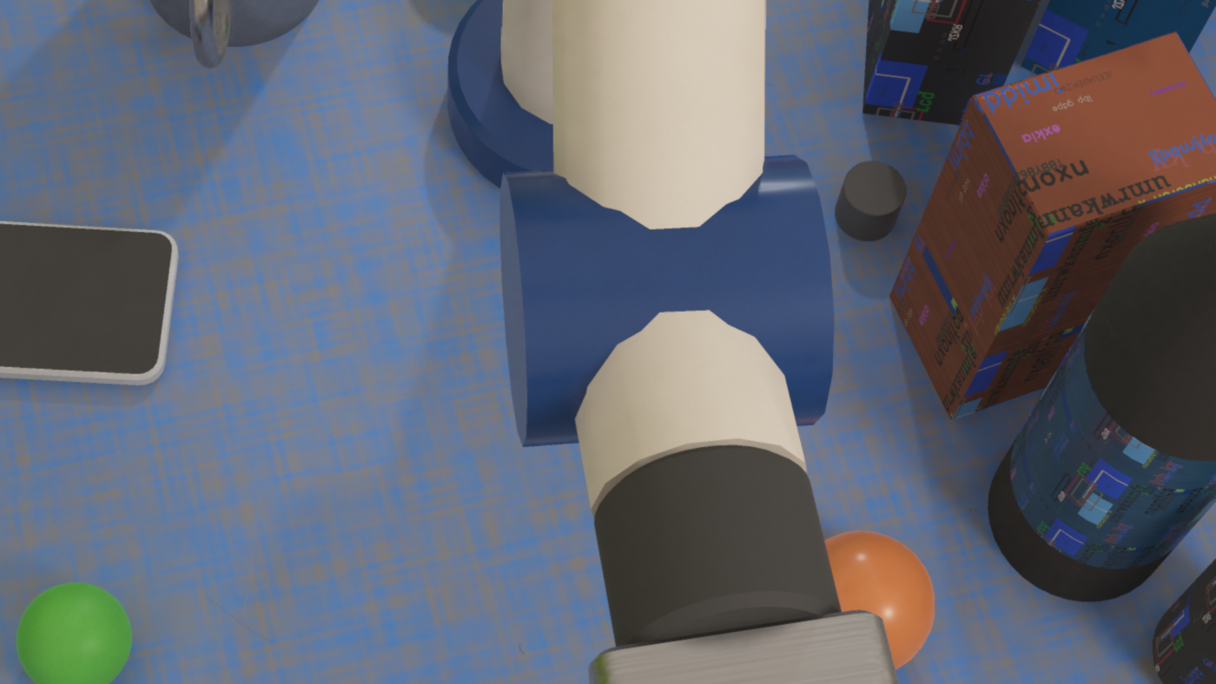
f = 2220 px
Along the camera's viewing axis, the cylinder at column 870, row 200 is 0.949 m out.
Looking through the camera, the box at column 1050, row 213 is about 0.789 m away.
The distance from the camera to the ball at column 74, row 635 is 0.822 m.
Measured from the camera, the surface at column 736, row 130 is 0.641 m away.
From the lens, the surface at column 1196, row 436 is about 0.750 m away.
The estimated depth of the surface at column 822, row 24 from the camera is 1.015 m.
